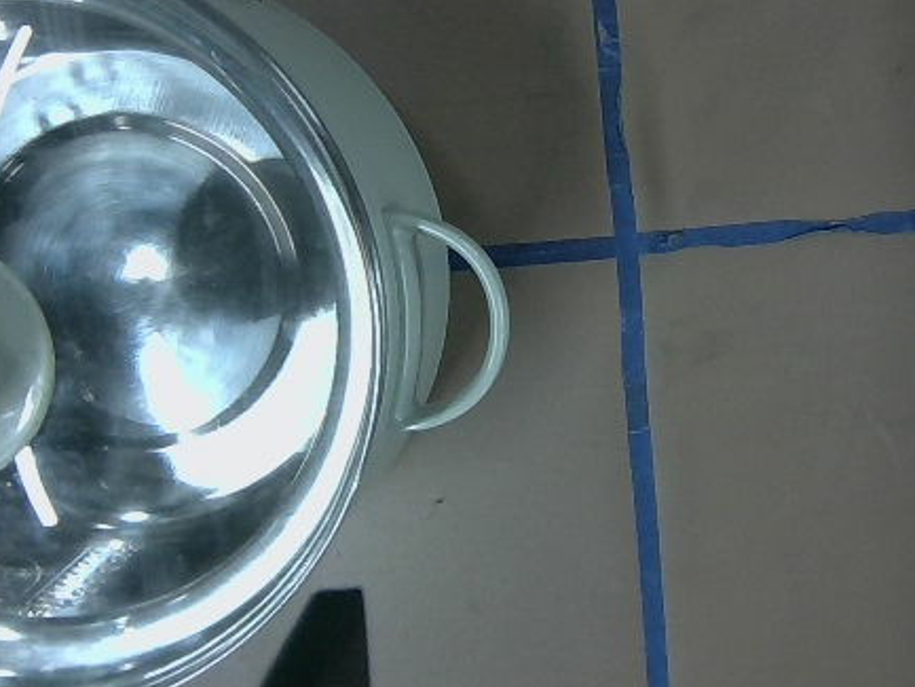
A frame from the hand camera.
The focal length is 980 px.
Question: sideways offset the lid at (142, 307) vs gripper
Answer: left by 19.2 cm

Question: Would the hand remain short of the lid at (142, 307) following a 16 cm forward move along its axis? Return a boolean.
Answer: true

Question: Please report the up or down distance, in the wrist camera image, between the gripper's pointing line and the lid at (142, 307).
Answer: up by 0.8 cm

